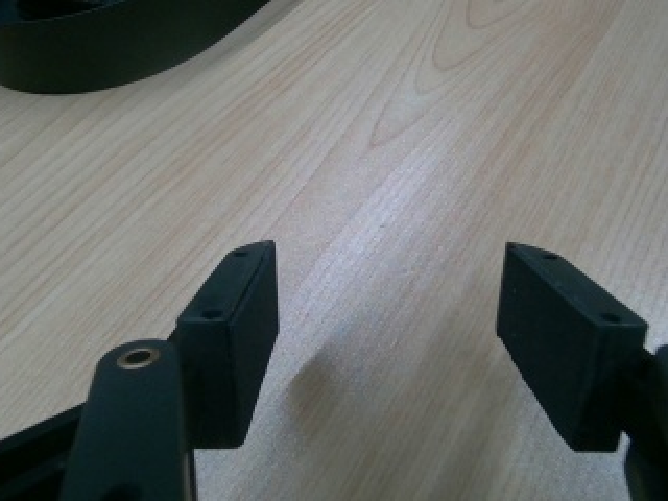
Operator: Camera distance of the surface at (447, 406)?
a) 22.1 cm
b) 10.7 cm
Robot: b)
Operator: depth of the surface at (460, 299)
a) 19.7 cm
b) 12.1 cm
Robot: b)
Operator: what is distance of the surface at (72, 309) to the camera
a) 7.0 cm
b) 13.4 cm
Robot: b)
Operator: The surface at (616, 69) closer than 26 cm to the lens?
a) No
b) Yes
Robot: b)
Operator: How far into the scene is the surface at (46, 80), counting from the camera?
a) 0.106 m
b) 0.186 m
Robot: b)
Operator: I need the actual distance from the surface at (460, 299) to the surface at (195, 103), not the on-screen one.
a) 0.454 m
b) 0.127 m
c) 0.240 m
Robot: b)
